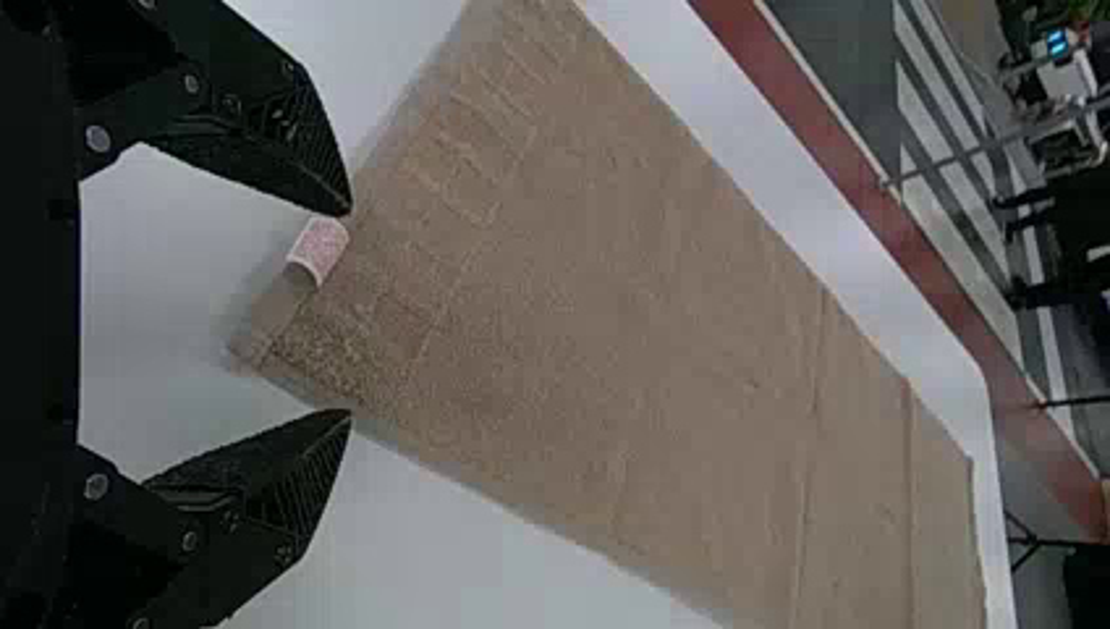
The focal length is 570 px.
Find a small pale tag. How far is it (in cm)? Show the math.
Position in the image: (320, 242)
Edges: (302, 237), (336, 260)
Size in the image = √((336 - 302)² + (260 - 237)²) = 41 px
True size ≈ 1.8 cm
Depth = focal length × true size / size in the image = 570 × 1.8 / 41 = 25.0 cm
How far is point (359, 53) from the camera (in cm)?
30.6
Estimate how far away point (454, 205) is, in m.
0.322
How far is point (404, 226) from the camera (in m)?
0.300
